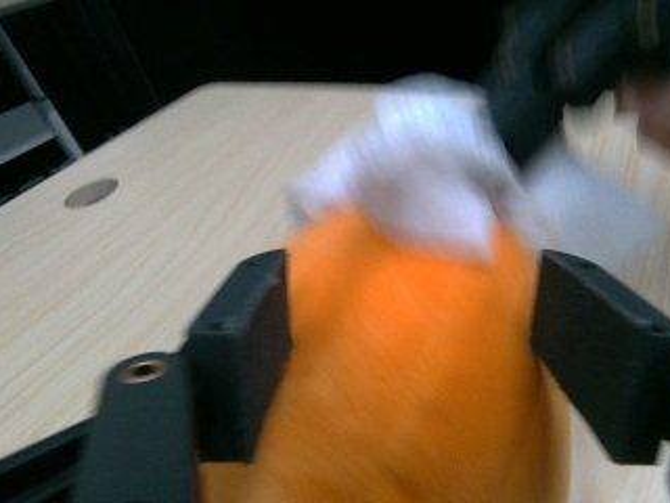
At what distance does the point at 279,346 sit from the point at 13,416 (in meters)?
0.239

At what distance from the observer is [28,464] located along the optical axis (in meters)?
0.063

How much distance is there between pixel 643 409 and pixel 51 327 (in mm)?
328

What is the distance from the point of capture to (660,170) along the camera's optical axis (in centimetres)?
29.0

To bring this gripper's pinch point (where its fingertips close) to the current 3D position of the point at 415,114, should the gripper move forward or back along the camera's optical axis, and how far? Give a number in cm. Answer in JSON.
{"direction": "forward", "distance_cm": 2.4}

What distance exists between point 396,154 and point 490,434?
0.075 meters

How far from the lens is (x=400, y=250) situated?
124 millimetres

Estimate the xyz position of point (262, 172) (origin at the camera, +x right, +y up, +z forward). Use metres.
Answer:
(-0.062, 0.068, 0.400)

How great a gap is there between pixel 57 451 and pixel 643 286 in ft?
0.834

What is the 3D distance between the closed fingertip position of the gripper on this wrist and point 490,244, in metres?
0.026

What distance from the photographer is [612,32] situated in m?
0.122

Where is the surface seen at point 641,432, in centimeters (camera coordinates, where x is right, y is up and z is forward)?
(4.8, -2.8, 6.7)

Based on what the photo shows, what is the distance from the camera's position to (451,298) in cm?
11.2

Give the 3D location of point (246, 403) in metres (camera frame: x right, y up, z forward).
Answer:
(-0.013, -0.023, 0.071)

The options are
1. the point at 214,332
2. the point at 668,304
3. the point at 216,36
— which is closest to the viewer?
the point at 214,332

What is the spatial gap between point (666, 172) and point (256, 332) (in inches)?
12.76

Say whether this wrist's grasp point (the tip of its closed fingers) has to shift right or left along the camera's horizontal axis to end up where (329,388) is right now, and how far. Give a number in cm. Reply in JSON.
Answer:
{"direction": "left", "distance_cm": 2.0}

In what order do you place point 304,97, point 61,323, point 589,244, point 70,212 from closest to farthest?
point 589,244 < point 61,323 < point 70,212 < point 304,97

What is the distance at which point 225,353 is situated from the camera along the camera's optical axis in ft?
0.223

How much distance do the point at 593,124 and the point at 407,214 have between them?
30.9 centimetres

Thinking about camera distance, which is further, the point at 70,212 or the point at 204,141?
the point at 204,141

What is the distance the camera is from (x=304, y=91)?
53.1 centimetres

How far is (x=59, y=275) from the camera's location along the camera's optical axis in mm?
345

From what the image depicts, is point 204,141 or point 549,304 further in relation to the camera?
point 204,141

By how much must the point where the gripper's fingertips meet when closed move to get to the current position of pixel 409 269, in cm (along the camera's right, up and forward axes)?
(0.0, 0.2, 0.8)

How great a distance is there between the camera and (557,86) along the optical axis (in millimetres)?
128

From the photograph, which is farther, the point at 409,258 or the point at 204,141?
the point at 204,141
